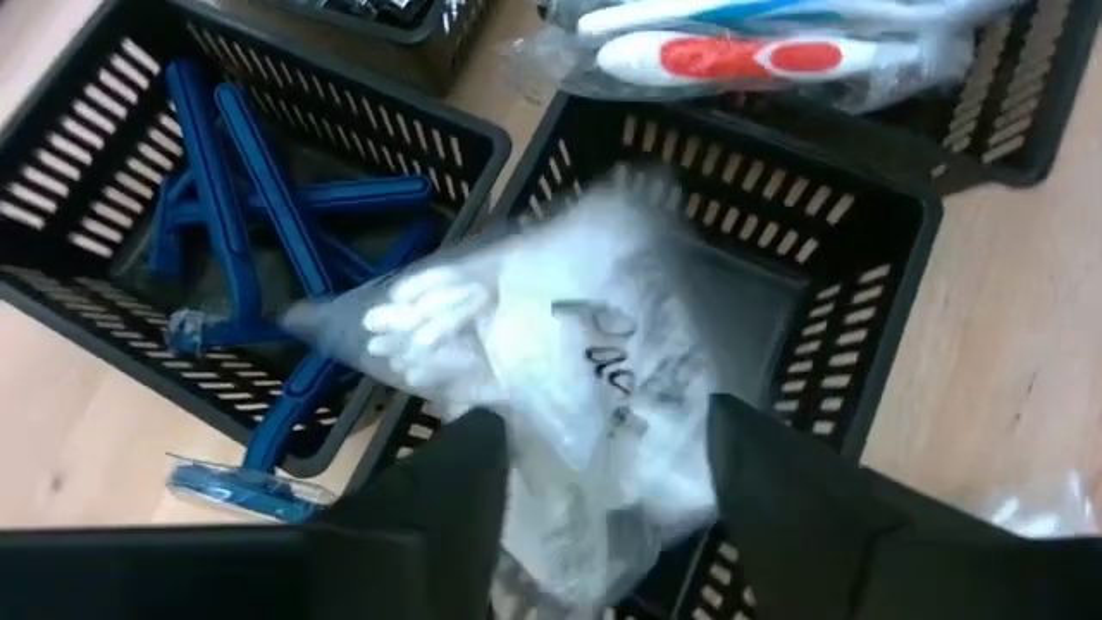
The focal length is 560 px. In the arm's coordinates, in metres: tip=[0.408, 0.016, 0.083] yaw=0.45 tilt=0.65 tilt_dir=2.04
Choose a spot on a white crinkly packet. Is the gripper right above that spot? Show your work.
White crinkly packet: at (569, 379)
Spot straight below the gripper: (603, 420)
Offset right in the picture: about -0.008 m
Offset up in the picture: about 0.009 m
Picture right, in the arm's axes = (cos(yaw), sin(yaw)) = (cos(0.45), sin(0.45)) = (0.900, 0.435)
Picture up, in the arm's axes = (-sin(yaw), cos(yaw)) = (-0.435, 0.900)
Move = offset right * picture right + offset up * picture up = -0.008 * (0.900, 0.435) + 0.009 * (-0.435, 0.900) = (-0.011, 0.005) m
New position = tip + move = (0.408, 0.016) + (-0.011, 0.005) = (0.397, 0.021) m
Distance to move = sqrt((-0.011)^2 + 0.005^2) = 0.012 m
Lined up (within 0.02 m)? 0.012 < 0.02, so yes
